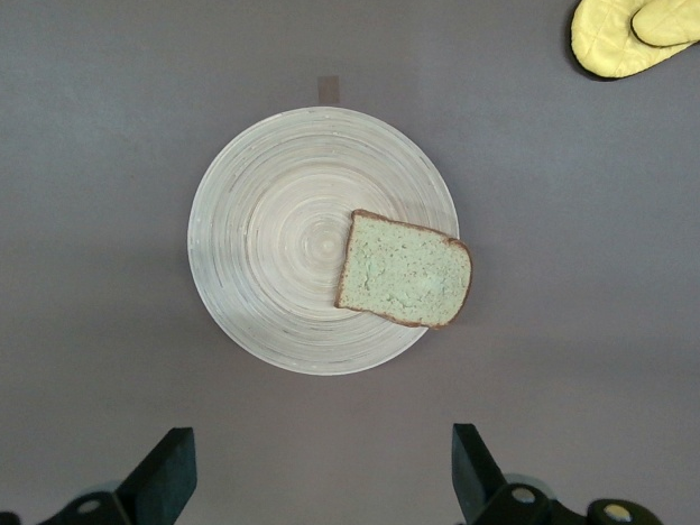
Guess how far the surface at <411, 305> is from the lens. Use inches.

around 19.0 inches

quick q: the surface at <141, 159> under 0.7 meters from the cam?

yes

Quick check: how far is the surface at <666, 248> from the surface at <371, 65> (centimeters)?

around 40.8 centimeters

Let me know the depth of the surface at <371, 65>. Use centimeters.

around 49.0 centimeters

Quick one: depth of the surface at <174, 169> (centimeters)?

around 51.6 centimeters

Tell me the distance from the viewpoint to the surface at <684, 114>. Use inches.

around 19.1 inches

